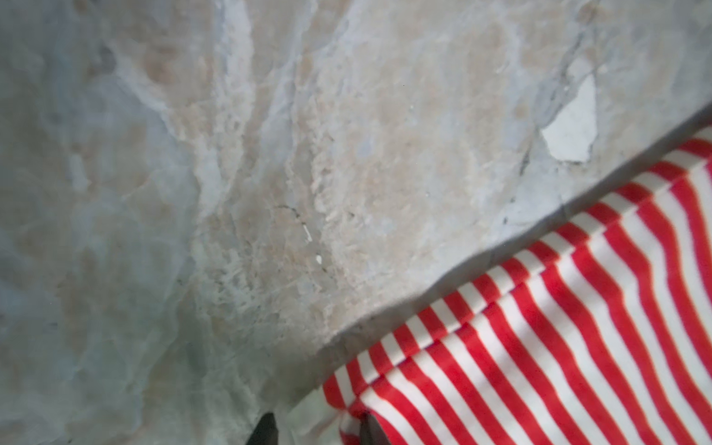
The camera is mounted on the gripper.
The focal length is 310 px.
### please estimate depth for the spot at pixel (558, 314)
approx. 10.1 centimeters

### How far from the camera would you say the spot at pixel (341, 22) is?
approx. 8.7 centimeters

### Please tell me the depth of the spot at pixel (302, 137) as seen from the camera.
approx. 9.2 centimeters

